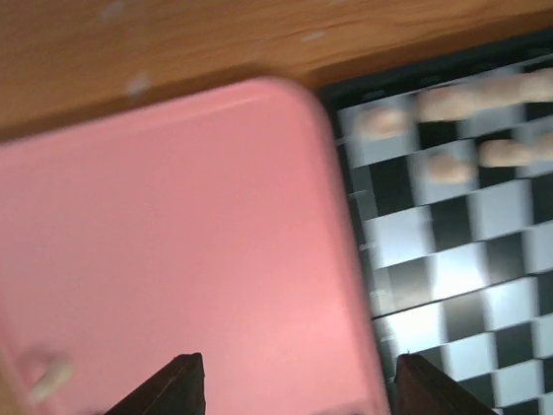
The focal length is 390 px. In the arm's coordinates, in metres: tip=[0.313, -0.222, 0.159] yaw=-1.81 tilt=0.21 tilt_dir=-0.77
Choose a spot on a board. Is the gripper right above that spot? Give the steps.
Board: pixel (491, 270)
Spot straight below the gripper: (275, 235)
Offset right in the picture ≈ 0.133 m
Offset up in the picture ≈ -0.022 m
Picture right, in the arm's axes = (cos(yaw), sin(yaw)) = (cos(-1.81), sin(-1.81)) = (-0.237, -0.972)
Picture up, in the arm's axes = (-sin(yaw), cos(yaw)) = (0.972, -0.237)
Move = offset right * picture right + offset up * picture up = 0.133 * (-0.237, -0.972) + (-0.022) * (0.972, -0.237) = (-0.053, -0.124) m
Goal = tip + move = (0.313, -0.222) + (-0.053, -0.124) = (0.260, -0.346) m
Distance to move = sqrt((-0.053)^2 + (-0.124)^2) = 0.135 m
Lined up (within 0.02 m)? 0.135 >= 0.02, so no
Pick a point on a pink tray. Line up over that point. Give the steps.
Pink tray: pixel (158, 232)
Spot straight below the gripper: (275, 235)
Offset right in the picture ≈ -0.070 m
Offset up in the picture ≈ 0.004 m
Picture right, in the arm's axes = (cos(yaw), sin(yaw)) = (cos(-1.81), sin(-1.81)) = (-0.237, -0.972)
Picture up, in the arm's axes = (-sin(yaw), cos(yaw)) = (0.972, -0.237)
Move = offset right * picture right + offset up * picture up = -0.070 * (-0.237, -0.972) + 0.004 * (0.972, -0.237) = (0.020, 0.067) m
Goal = tip + move = (0.313, -0.222) + (0.020, 0.067) = (0.333, -0.155) m
Distance to move = sqrt(0.020^2 + 0.067^2) = 0.070 m
Lined up to begin with (within 0.02 m)? 0.070 >= 0.02, so no
